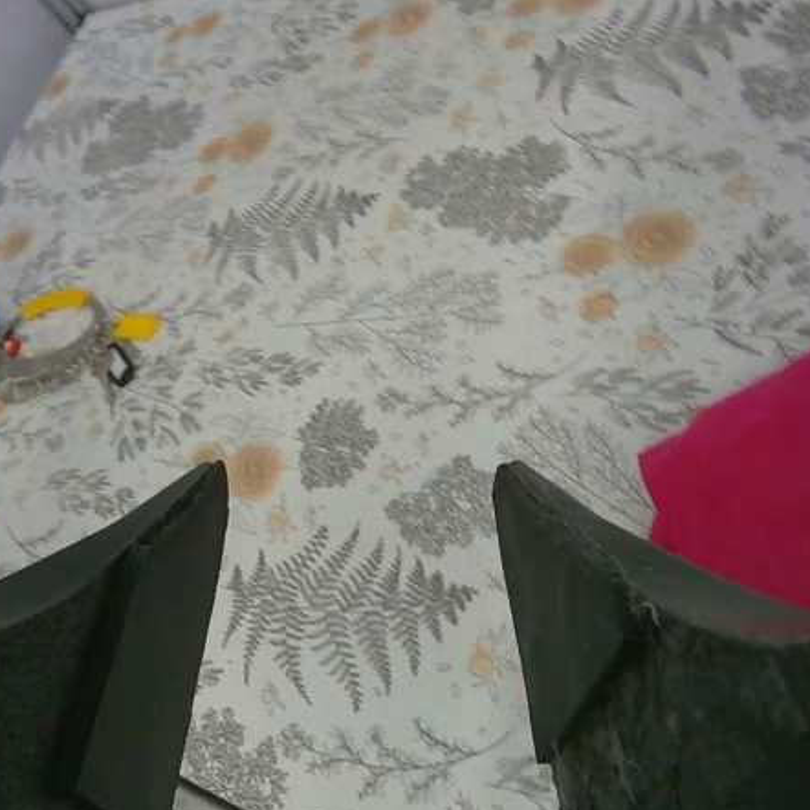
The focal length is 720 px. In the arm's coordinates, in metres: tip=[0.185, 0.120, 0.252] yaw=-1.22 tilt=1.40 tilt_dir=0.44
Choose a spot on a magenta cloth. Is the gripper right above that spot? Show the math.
Magenta cloth: at (801, 490)
Where the gripper would land: (587, 648)
Error right in the picture ≈ 0.104 m
Error up in the picture ≈ 0.055 m
Picture right, in the arm's axes = (cos(yaw), sin(yaw)) = (cos(-1.22), sin(-1.22)) = (0.344, -0.939)
Picture up, in the arm's axes = (-sin(yaw), cos(yaw)) = (0.939, 0.344)
Move = error right × picture right + error up × picture up = 0.104 × (0.344, -0.939) + 0.055 × (0.939, 0.344) = (0.087, -0.079) m
Goal = tip + move = (0.185, 0.120) + (0.087, -0.079) = (0.272, 0.041) m
Distance to move = √(0.087² + (-0.079)²) = 0.118 m
Lined up (within 0.02 m)? 0.118 ≥ 0.02, so no
